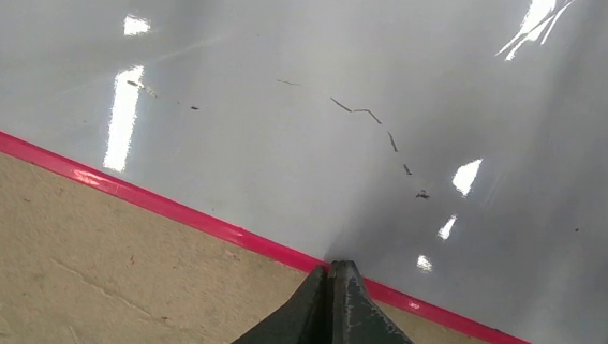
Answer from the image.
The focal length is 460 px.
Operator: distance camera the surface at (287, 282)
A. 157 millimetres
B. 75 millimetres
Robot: A
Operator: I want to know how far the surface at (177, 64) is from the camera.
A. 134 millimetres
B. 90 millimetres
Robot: A
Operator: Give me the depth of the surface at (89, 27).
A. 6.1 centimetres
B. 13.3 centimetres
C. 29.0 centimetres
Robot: B
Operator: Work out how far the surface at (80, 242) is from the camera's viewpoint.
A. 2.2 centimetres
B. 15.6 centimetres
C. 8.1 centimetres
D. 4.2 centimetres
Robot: B
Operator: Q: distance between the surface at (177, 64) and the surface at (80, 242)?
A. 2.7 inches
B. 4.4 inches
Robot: A
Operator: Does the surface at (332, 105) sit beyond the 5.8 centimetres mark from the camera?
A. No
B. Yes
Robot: B
